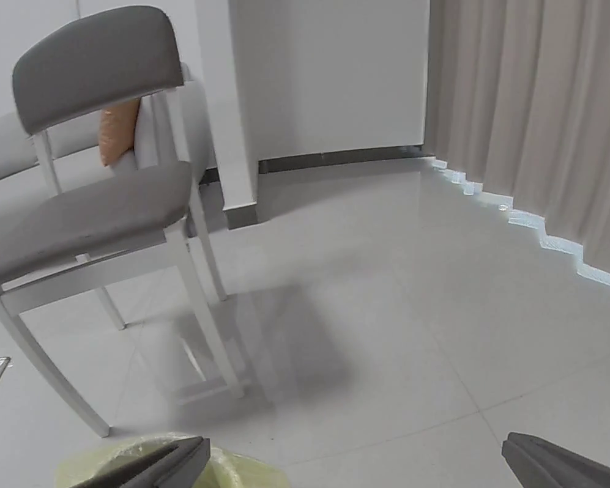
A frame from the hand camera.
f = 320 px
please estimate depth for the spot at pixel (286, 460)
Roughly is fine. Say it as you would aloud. fifty-one centimetres
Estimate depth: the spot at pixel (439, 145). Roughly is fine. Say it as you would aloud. one hundred eighty-six centimetres
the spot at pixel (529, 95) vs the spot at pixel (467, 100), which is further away the spot at pixel (467, 100)
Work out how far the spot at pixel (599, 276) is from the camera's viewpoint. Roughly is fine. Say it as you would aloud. eighty centimetres
